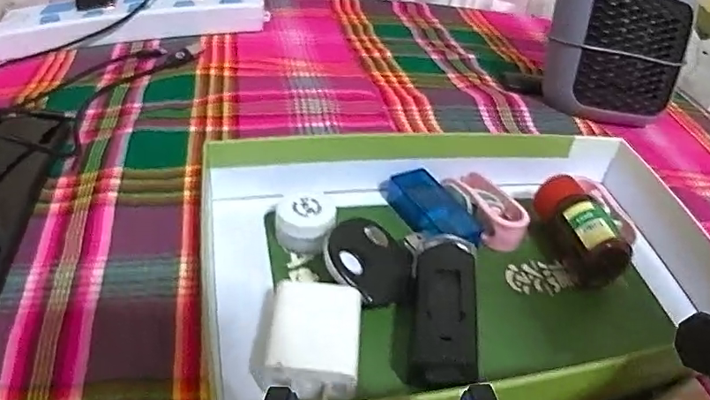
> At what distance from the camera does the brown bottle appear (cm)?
Around 23.9 centimetres
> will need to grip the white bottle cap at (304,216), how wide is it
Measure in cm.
Around 2.6 centimetres
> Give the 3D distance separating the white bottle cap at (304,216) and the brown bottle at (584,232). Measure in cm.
Around 12.8 centimetres
